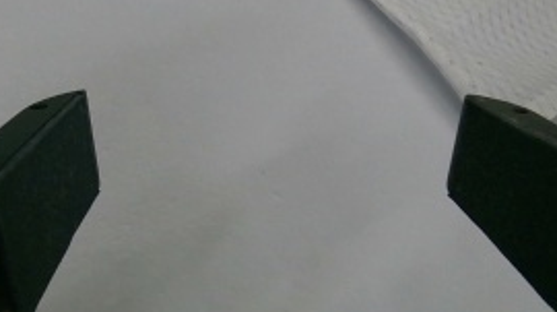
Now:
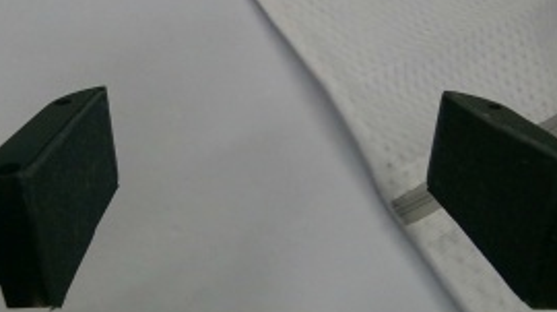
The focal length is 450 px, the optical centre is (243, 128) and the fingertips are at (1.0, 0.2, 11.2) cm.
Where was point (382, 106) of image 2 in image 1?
[474, 52]
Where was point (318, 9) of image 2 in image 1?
out of view
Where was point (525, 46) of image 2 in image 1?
out of view
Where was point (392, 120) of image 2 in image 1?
[490, 66]
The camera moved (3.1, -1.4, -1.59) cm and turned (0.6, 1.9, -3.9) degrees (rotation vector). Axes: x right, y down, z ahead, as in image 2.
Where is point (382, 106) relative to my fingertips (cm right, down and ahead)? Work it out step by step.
Match in image 1: (474, 52)
Lens distortion: small
Corrected for the turn = (474, 52) rotated by (-0.6, -1.9, 3.9) degrees = (459, 73)
Shift in x = 459 - 382 = 77 px
Pixels from centre = 459 - 243 = 216 px
Depth = (focal length * move right - pixels from centre * move ahead) / shift = (450 * 3.1 - 216 * (-1.59)) / 77 = (1395 - (-343.44)) / 77 = 1738.44 / 77 = 22.6 cm
Right of the camera = (x - centre x) * depth / focal length = (382 - 243) * 22.6 / 450 = 7.0 cm
Down from the camera = (y - centre y) * depth / focal length = (106 - 128) * 22.6 / 450 = -1.1 cm
Offset = (right, down, depth) - fingertips = (7.0, -1.1, 22.6) - (1.0, 0.2, 11.2) = (6.0, -1.3, 11.4) cm
Between the fingers? no
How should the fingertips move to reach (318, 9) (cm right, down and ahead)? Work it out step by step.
Match in image 1: out of view, so can't triangulate
Depth by eye ~ 24.9 cm
Right of the camera = (x - centre x) * depth / focal length = (318 - 243) * 24.9 / 450 = 4.2 cm
Down from the camera = (y - centre y) * depth / focal length = (9 - 128) * 24.9 / 450 = -6.6 cm
Offset = (right, down, depth) - fingertips = (4.2, -6.6, 24.9) - (1.0, 0.2, 11.2) = (3.2, -6.8, 13.7) cm
Between the fingers? no
